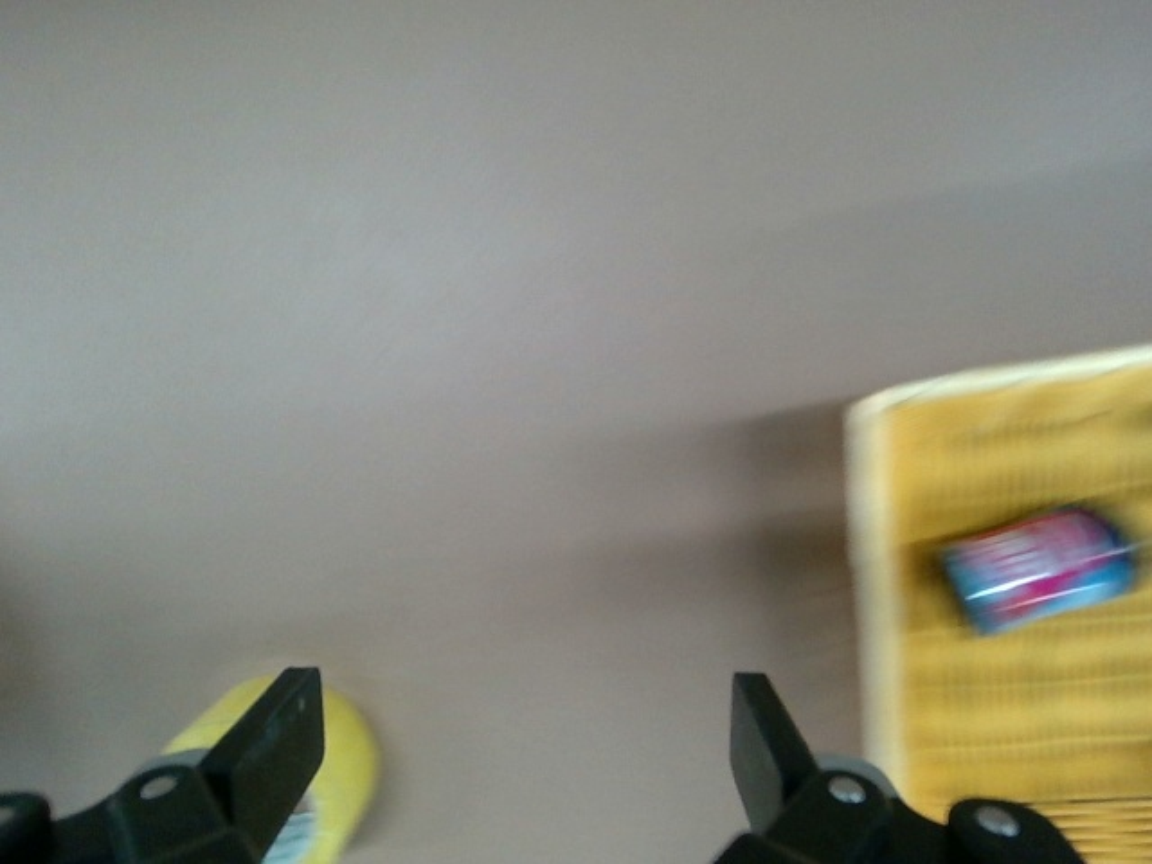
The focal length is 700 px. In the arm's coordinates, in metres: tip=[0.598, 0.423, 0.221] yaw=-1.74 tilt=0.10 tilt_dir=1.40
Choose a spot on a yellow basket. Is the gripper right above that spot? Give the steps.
Yellow basket: pixel (1034, 715)
Where the gripper would land: (597, 494)
Gap right in the picture ≈ 0.238 m
Gap up in the picture ≈ -0.123 m
Picture right, in the arm's axes = (cos(yaw), sin(yaw)) = (cos(-1.74), sin(-1.74)) = (-0.168, -0.986)
Picture up, in the arm's axes = (-sin(yaw), cos(yaw)) = (0.986, -0.168)
Move = gap right × picture right + gap up × picture up = 0.238 × (-0.168, -0.986) + (-0.123) × (0.986, -0.168) = (-0.161, -0.214) m
Goal = tip + move = (0.598, 0.423) + (-0.161, -0.214) = (0.437, 0.209) m
Length of the move = √((-0.161)² + (-0.214)²) = 0.268 m
Lined up (within 0.02 m)? 0.268 ≥ 0.02, so no
